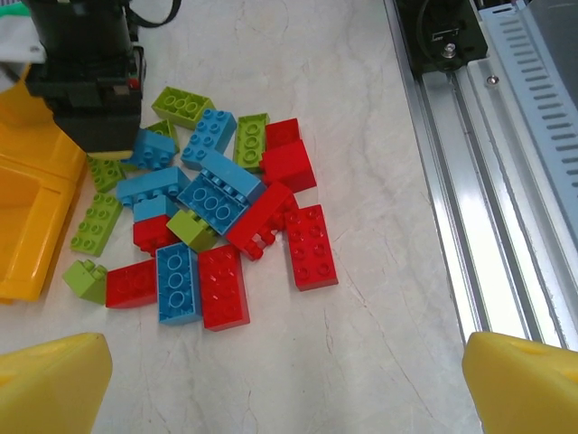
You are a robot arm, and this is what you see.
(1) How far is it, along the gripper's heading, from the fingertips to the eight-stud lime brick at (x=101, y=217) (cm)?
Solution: Looks like 24.6 cm.
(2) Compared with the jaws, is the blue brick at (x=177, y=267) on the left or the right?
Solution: The blue brick at (x=177, y=267)? left.
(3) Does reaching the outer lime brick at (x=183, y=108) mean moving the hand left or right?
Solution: Left, no doubt.
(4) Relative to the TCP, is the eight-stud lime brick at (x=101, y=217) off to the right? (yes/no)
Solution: no
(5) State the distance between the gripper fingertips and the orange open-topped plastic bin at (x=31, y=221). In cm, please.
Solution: approx 33.2 cm
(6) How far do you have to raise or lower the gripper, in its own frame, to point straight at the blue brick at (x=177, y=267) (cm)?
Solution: The up/down move of the end effector in its own frame that lines it up with the blue brick at (x=177, y=267) is 9.3 cm down.
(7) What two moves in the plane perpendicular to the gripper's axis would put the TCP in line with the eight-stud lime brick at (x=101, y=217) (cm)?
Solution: The alignment correction needed for the eight-stud lime brick at (x=101, y=217) in the gripper's own frame is 18.1 cm to the left and 8.0 cm down.
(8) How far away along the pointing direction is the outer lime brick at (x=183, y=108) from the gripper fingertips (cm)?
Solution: Looks like 32.3 cm.
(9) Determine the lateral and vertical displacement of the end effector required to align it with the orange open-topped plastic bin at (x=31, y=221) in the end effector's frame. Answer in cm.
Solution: It's 23.5 cm to the left and 7.4 cm down.
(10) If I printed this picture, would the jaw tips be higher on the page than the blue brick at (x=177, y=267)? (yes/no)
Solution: No.
